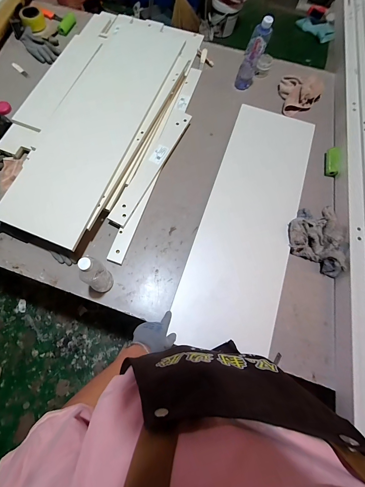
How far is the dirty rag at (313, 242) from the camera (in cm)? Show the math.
Edges: (328, 206), (328, 277)
Real size ≈ 21.7 cm
Size in the image = 277 - 206 = 71 px
Focal length ≈ 230 px
Depth = focal length × real size / size in the image = 230 × 21.7 / 71 = 70.3 cm
